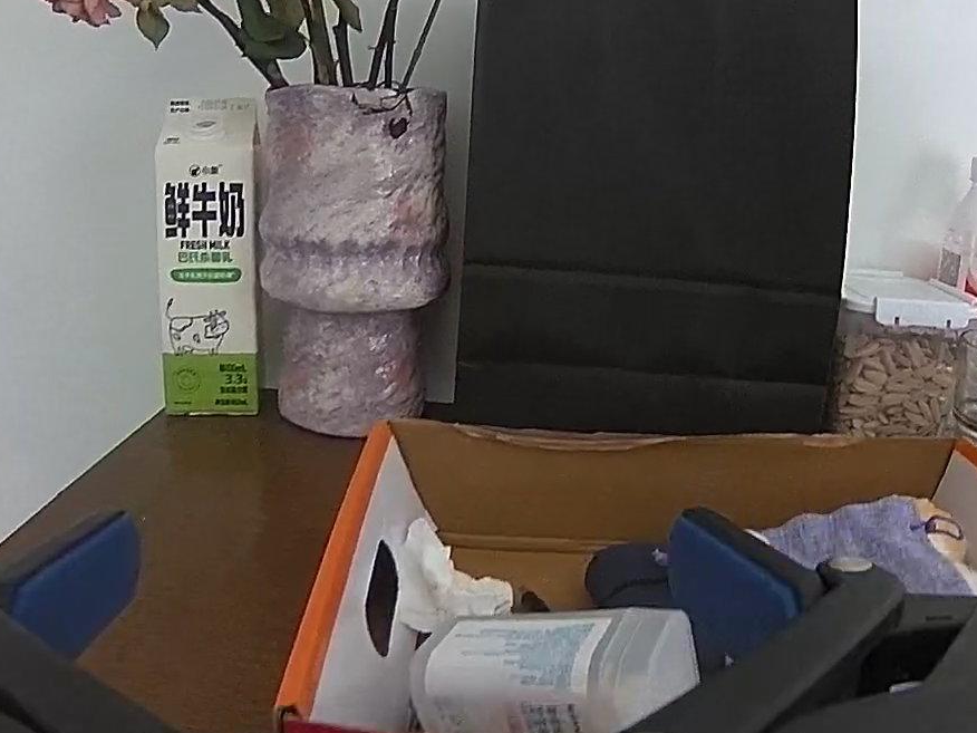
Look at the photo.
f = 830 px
(1) Judging by the photo, is the black paper bag seen at (x=657, y=128) more to the left or more to the right than the white tissue?
Solution: right
(2) Which way in the image, up or down, should the robot move the white tissue to put it at the milk carton seen at (x=211, y=138)?
Solution: up
(3) Quick one: in the image, is the black paper bag seen at (x=657, y=128) right of the milk carton seen at (x=211, y=138) or left of it?
Solution: right
